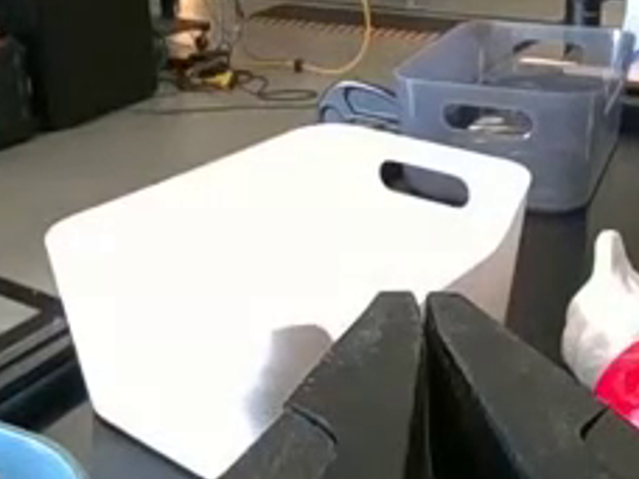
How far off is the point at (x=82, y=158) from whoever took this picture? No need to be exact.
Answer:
~130 inches
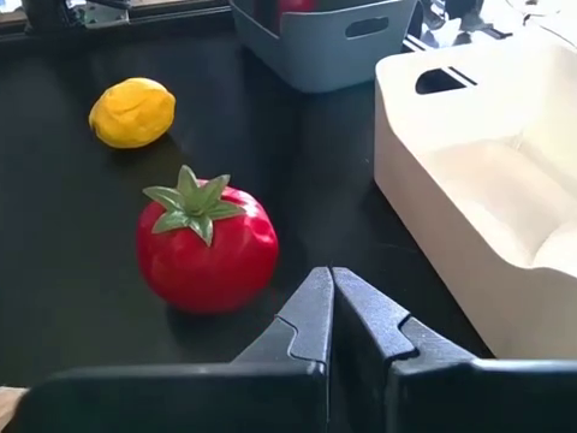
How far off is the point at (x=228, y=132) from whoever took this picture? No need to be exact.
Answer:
~13 inches
